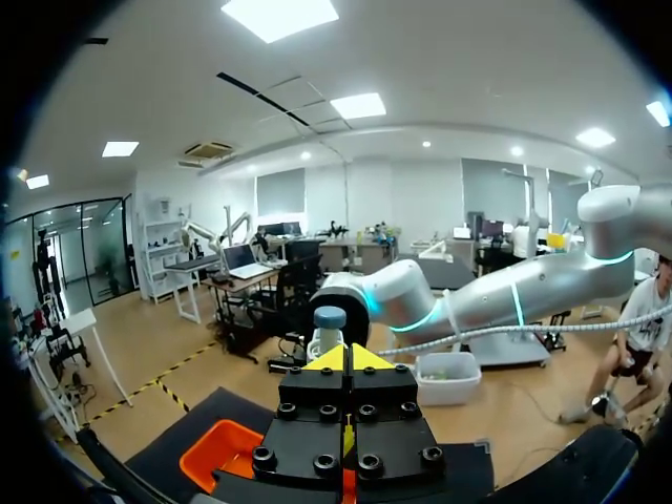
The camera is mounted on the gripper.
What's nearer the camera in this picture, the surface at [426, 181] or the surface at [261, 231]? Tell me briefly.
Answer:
The surface at [426, 181] is nearer.
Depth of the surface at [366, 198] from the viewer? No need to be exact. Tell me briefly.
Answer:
Roughly 4.7 m.
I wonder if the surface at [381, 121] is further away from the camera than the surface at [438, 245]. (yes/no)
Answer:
yes
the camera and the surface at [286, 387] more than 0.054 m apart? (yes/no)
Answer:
yes
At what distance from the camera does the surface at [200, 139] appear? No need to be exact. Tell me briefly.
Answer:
2.5 m.
